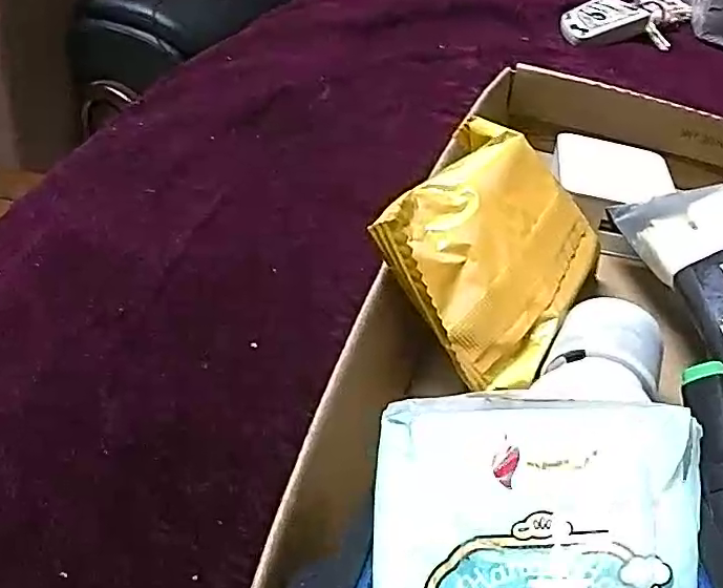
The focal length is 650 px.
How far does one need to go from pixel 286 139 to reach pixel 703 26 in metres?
0.367

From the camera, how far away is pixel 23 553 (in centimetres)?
12.5

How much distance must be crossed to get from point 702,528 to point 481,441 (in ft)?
0.128

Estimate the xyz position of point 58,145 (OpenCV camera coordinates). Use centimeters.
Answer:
(-65.3, -31.3, 122.8)

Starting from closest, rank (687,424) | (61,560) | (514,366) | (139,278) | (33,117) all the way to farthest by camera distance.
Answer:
(687,424), (61,560), (514,366), (139,278), (33,117)

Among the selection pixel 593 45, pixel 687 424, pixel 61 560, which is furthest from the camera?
pixel 593 45

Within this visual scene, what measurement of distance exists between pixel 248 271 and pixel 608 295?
11.5cm

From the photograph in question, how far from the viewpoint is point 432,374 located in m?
0.171

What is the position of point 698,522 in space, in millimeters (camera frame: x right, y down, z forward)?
(50, 35, 84)

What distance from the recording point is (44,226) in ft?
0.683

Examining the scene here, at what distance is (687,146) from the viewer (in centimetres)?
24.4

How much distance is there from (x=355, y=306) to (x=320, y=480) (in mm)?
83

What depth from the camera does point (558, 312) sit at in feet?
0.514

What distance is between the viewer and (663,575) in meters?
0.078

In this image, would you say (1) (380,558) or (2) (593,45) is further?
(2) (593,45)

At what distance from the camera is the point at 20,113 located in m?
1.100

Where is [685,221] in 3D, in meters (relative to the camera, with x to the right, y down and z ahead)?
(0.093, -0.023, 0.169)

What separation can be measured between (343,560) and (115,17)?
125.2 cm

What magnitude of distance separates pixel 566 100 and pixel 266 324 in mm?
158

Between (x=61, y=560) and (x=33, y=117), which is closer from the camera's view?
(x=61, y=560)

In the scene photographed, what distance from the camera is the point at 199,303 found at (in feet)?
0.618

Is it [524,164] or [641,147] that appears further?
[641,147]

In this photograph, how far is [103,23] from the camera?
1.103 meters
